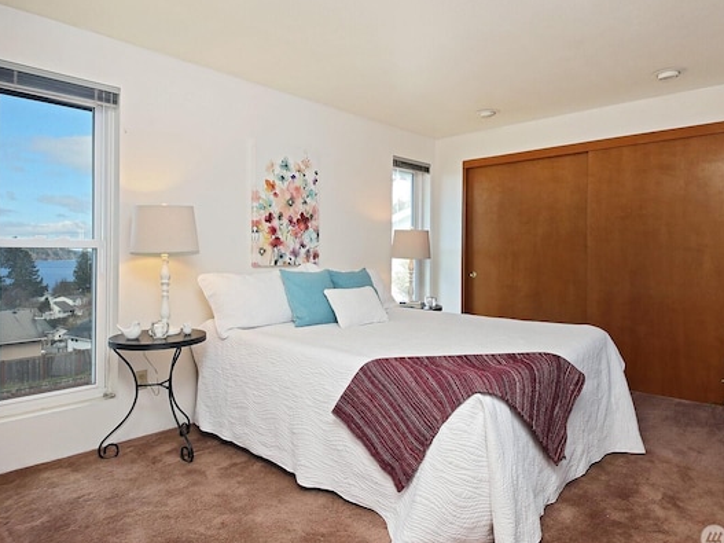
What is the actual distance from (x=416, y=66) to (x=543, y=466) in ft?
7.98

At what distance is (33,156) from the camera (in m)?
2.73

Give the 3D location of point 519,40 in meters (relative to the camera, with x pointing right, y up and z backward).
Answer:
(0.89, 1.30, -2.73)

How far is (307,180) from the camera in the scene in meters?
3.85

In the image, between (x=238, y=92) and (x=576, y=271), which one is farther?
(x=576, y=271)

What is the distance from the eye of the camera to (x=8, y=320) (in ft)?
8.75

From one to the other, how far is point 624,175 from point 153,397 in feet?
12.5

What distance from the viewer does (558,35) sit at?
2644 millimetres

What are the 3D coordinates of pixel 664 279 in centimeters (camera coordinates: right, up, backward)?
(233, -6, -372)

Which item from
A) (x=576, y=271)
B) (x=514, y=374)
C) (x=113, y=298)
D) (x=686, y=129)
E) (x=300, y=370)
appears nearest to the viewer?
(x=514, y=374)

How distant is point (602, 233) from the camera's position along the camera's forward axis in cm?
404

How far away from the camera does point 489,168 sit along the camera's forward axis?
4.79 m

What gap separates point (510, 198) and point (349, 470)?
3.29 meters

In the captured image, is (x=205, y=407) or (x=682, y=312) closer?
(x=205, y=407)

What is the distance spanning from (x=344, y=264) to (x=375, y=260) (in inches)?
15.8

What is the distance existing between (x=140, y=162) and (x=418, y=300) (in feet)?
9.88

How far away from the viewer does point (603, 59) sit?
297 centimetres

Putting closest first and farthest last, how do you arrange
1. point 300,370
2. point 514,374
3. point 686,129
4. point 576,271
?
point 514,374, point 300,370, point 686,129, point 576,271

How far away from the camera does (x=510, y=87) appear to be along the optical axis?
3.50m

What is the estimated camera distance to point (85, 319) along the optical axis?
292 cm

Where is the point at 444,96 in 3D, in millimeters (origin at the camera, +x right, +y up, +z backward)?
(632, 1333, -3749)

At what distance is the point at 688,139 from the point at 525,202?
138cm

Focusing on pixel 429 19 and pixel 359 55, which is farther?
pixel 359 55
